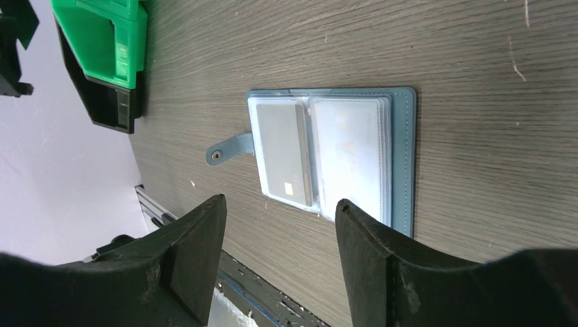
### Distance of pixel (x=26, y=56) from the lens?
Close to 23 in.

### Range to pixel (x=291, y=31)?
The camera is 8 in from pixel (x=291, y=31).

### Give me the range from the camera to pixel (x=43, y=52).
It's about 24 in away.

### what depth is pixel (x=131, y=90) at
The camera is 18 in from pixel (x=131, y=90).

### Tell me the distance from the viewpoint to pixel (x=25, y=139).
24 in or so.

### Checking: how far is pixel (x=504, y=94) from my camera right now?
It's about 5 in away.

